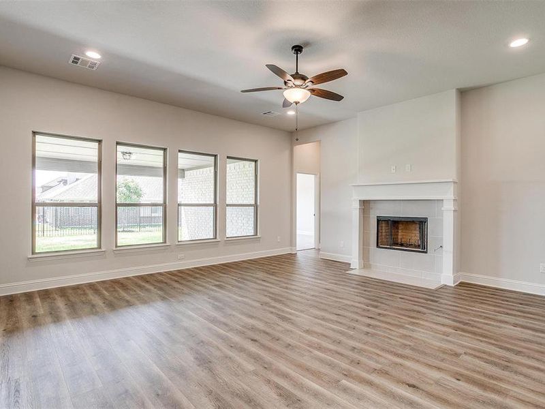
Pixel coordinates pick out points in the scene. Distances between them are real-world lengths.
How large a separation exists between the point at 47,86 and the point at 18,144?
94 centimetres

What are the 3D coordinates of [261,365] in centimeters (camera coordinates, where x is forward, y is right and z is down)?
(232, -8, 125)

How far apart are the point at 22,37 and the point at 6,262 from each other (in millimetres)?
2871

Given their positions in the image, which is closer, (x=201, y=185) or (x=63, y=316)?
(x=63, y=316)

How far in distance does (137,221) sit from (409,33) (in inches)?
194

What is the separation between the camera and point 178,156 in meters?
5.86

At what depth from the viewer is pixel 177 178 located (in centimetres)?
578

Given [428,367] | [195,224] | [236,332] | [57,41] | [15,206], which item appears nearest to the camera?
[428,367]

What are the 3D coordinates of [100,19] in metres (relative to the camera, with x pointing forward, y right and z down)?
(3.04, -1.71, -1.84)

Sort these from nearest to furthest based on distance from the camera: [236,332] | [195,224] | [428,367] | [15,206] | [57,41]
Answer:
[428,367], [236,332], [57,41], [15,206], [195,224]

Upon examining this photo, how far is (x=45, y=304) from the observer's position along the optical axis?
149 inches

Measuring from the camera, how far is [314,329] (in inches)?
116

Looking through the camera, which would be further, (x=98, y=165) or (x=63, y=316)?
(x=98, y=165)

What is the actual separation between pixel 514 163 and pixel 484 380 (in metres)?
3.53

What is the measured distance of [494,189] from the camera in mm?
4406

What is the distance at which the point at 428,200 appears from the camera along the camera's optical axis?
15.8ft

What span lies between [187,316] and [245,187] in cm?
391

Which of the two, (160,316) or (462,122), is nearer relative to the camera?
(160,316)

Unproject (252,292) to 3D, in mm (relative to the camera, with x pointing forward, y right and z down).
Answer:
(4235, -279, 1243)

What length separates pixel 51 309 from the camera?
3611 mm

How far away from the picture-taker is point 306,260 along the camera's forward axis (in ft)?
21.5

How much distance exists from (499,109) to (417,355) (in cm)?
401

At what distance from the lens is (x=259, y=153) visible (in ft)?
22.9
